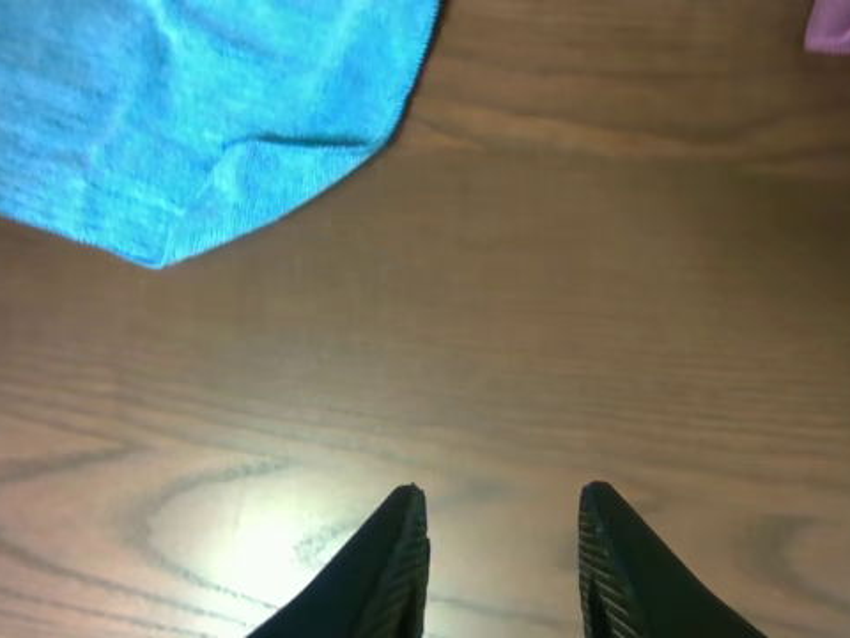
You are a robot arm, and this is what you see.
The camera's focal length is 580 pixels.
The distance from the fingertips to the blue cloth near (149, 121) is 32.9cm.
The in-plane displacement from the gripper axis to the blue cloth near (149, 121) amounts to 19.5cm to the left and 3.8cm up.
